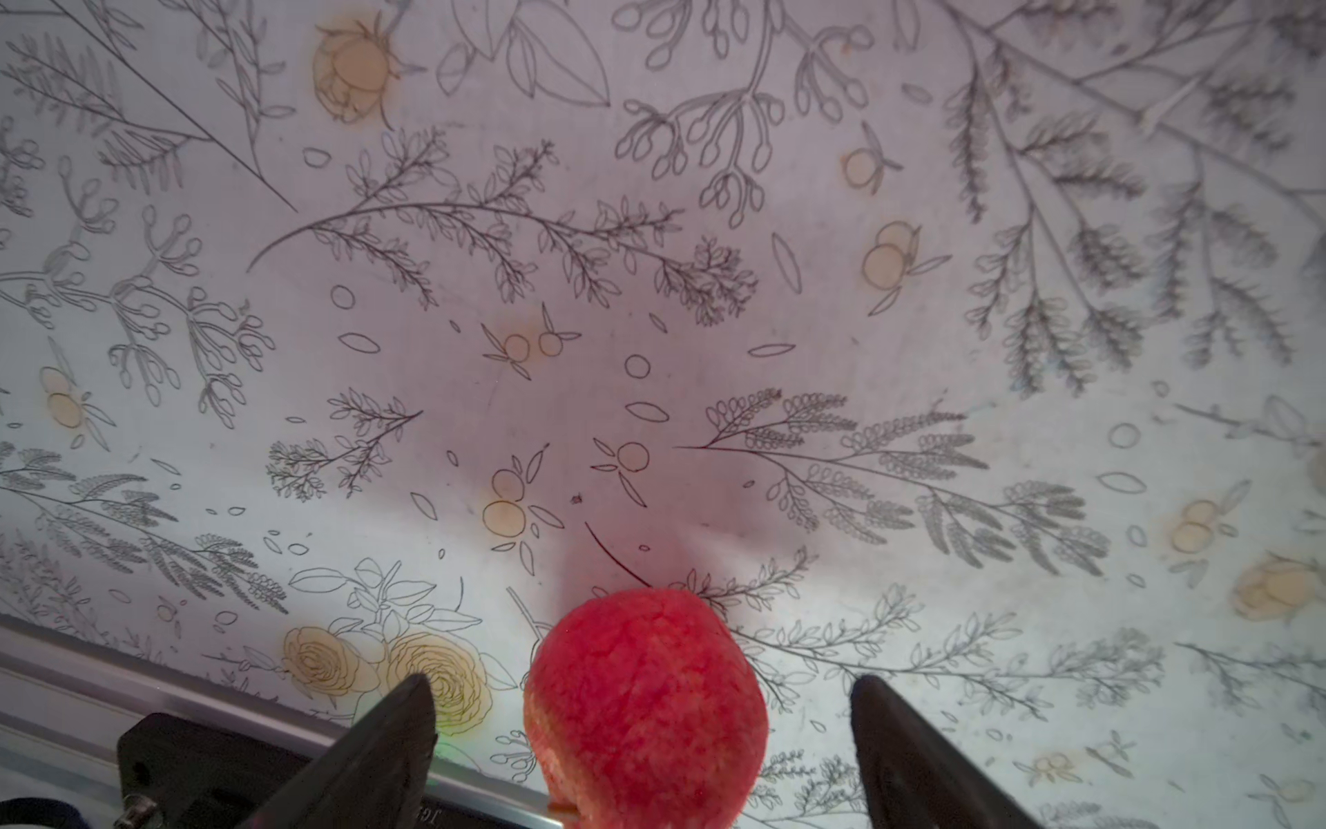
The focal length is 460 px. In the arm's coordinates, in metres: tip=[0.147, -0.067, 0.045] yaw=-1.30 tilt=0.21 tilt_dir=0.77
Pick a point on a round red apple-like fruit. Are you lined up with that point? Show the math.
Round red apple-like fruit: pixel (646, 718)
Spot straight below the gripper: (643, 698)
Offset right in the picture ≈ 0.001 m
Offset up in the picture ≈ 0.002 m
Picture right, in the arm's axes = (cos(yaw), sin(yaw)) = (cos(-1.30), sin(-1.30)) = (0.267, -0.964)
Picture up, in the arm's axes = (-sin(yaw), cos(yaw)) = (0.964, 0.267)
Move = offset right * picture right + offset up * picture up = 0.001 * (0.267, -0.964) + 0.002 * (0.964, 0.267) = (0.002, 0.000) m
New position = tip + move = (0.147, -0.067) + (0.002, 0.000) = (0.149, -0.067) m
Length of the move = sqrt(0.002^2 + 0.000^2) = 0.002 m
Lined up (within 0.02 m)? 0.002 < 0.02, so yes
